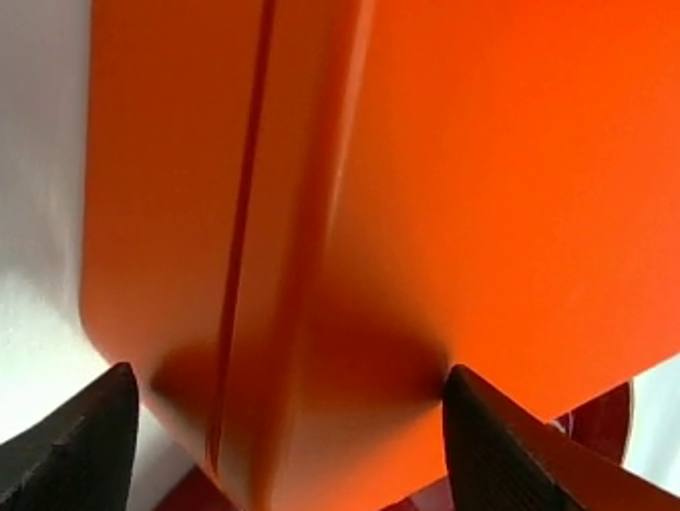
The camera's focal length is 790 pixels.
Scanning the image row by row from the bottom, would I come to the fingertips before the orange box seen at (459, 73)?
Yes.
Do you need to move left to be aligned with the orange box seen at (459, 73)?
No.
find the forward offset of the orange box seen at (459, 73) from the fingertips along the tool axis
About 0.7 centimeters.
